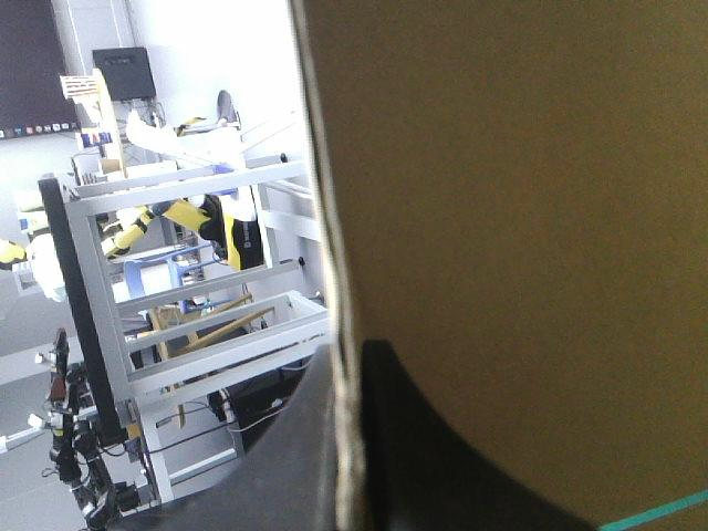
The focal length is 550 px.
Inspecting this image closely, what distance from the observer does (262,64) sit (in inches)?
114.50

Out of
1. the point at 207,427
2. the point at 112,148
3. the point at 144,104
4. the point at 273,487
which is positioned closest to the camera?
the point at 273,487

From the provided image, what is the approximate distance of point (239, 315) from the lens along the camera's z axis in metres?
3.36

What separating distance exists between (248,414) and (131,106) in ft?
11.81

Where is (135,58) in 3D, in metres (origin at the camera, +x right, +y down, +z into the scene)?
(-1.924, -1.624, 4.965)

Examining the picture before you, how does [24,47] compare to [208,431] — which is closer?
[208,431]

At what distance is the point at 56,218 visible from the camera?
1496 millimetres

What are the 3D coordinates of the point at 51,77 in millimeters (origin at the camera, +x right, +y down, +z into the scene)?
(-2499, -1346, 4638)

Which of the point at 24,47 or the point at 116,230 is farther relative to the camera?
the point at 24,47

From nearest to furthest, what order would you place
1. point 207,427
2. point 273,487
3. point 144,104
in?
point 273,487 → point 207,427 → point 144,104

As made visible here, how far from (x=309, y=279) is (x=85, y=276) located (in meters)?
1.71

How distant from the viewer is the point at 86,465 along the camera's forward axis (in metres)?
1.80

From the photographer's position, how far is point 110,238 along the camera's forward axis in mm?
3070

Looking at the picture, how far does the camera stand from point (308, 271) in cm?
319.1

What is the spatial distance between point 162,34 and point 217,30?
4.051 feet

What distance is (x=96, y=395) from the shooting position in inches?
63.77

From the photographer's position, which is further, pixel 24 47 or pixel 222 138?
pixel 24 47

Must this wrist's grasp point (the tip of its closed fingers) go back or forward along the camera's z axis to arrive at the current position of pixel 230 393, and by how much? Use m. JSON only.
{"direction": "forward", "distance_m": 2.223}

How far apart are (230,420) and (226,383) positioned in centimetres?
37.0

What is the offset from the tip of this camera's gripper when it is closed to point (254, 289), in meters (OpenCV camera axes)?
(-0.660, 0.325, 3.692)

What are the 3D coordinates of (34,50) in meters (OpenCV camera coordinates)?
(-2.593, -1.552, 4.560)

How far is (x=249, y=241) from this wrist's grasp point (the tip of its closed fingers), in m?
3.42

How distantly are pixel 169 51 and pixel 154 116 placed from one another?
0.89 metres

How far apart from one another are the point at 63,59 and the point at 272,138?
293.4 centimetres

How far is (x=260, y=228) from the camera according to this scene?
333.6 centimetres

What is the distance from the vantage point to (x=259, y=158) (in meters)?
2.74

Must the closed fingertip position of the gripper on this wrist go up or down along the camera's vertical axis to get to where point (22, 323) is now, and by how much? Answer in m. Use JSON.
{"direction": "down", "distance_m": 0.636}
